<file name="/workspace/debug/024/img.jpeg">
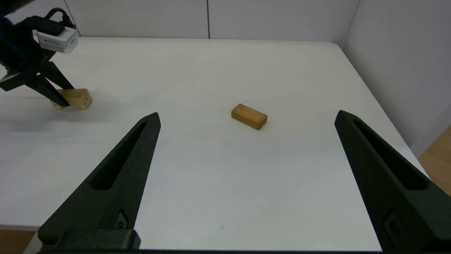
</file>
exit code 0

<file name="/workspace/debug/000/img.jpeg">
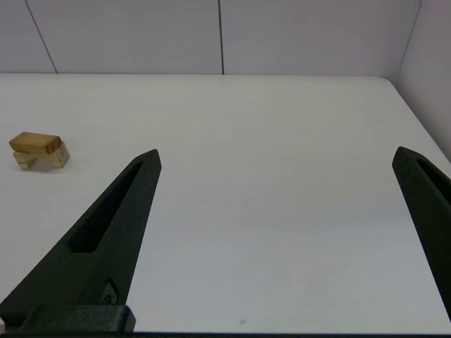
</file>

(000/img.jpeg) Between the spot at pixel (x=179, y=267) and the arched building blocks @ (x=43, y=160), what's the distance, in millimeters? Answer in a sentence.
Between the spot at pixel (x=179, y=267) and the arched building blocks @ (x=43, y=160), the distance is 296 mm.
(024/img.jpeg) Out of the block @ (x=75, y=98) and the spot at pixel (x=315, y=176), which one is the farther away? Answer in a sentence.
Looking at the block @ (x=75, y=98) and the spot at pixel (x=315, y=176), the one further back is the block @ (x=75, y=98).
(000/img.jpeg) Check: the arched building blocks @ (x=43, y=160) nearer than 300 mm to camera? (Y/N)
N.
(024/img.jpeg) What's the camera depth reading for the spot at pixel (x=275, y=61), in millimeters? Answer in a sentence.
The depth of the spot at pixel (x=275, y=61) is 578 mm.
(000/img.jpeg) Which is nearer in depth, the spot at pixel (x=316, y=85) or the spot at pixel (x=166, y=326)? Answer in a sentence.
Of the spot at pixel (x=316, y=85) and the spot at pixel (x=166, y=326), the lower depth value goes to the spot at pixel (x=166, y=326).
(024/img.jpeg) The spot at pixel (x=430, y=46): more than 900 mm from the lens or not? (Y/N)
N.
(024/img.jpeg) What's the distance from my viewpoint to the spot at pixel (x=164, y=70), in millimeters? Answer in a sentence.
The spot at pixel (x=164, y=70) sits 544 mm from the camera.
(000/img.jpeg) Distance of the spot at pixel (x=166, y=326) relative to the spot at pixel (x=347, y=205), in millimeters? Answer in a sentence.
The distance from the spot at pixel (x=347, y=205) to the spot at pixel (x=166, y=326) is 244 mm.
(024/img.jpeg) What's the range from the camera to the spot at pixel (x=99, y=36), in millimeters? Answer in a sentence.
The distance between the lens and the spot at pixel (x=99, y=36) is 685 mm.
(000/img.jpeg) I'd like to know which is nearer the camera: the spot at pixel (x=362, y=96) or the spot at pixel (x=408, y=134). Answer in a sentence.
Measured from the camera, the closer of the spot at pixel (x=362, y=96) and the spot at pixel (x=408, y=134) is the spot at pixel (x=408, y=134).
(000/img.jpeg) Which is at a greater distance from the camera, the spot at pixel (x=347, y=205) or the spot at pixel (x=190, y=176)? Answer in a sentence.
Ranking the spot at pixel (x=347, y=205) and the spot at pixel (x=190, y=176) by depth, the farther comes out as the spot at pixel (x=190, y=176).
